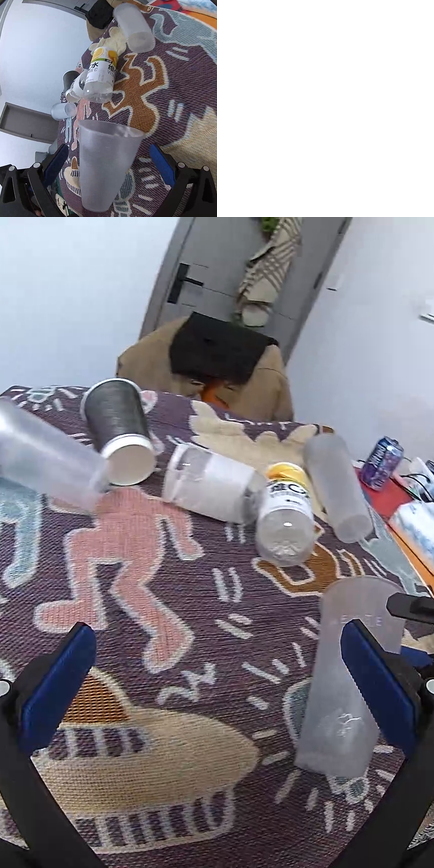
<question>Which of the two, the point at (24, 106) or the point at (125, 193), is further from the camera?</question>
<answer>the point at (24, 106)</answer>
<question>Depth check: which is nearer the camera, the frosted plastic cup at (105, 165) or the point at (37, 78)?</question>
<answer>the frosted plastic cup at (105, 165)</answer>
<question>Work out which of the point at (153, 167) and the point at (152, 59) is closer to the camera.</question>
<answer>the point at (153, 167)</answer>
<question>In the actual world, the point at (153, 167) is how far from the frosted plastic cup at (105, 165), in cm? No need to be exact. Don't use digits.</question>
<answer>seven centimetres</answer>
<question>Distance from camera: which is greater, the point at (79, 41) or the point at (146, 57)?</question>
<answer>the point at (79, 41)</answer>
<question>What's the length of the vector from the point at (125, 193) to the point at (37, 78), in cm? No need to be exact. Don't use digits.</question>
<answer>two hundred twenty-eight centimetres</answer>
